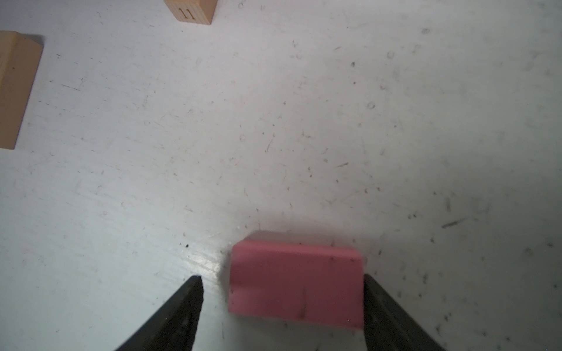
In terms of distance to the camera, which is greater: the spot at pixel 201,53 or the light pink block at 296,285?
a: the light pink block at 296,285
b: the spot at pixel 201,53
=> b
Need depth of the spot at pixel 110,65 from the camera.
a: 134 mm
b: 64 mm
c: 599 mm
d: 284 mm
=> a
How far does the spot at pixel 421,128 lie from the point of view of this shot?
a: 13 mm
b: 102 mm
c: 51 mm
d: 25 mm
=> b
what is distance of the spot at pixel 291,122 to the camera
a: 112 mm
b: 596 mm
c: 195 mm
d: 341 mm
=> a
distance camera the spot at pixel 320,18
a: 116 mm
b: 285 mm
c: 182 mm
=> a
